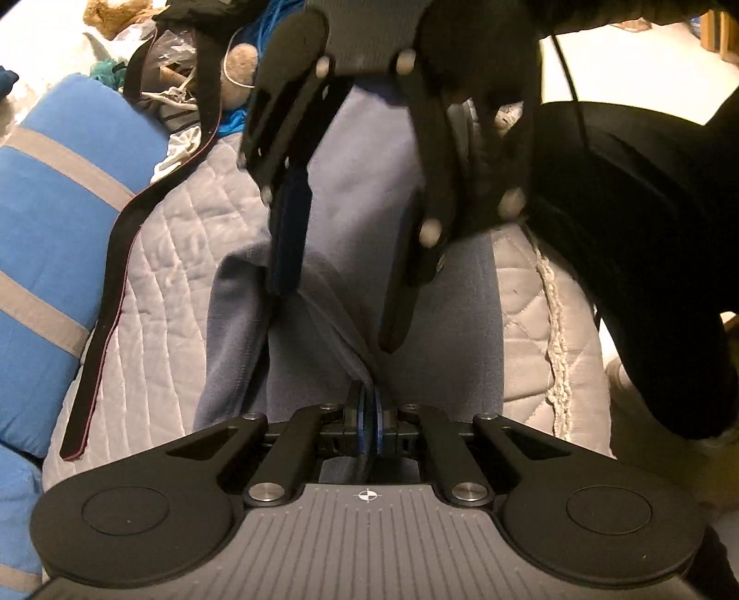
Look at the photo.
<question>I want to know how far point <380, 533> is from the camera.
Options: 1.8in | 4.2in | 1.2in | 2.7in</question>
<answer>1.8in</answer>
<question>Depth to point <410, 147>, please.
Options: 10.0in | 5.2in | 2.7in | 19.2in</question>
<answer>10.0in</answer>
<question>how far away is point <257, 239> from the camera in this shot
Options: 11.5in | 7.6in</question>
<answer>11.5in</answer>
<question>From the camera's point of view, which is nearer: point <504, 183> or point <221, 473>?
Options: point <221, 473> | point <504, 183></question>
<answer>point <221, 473></answer>
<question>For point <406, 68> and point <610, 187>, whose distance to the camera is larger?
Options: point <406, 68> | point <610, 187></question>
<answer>point <610, 187></answer>
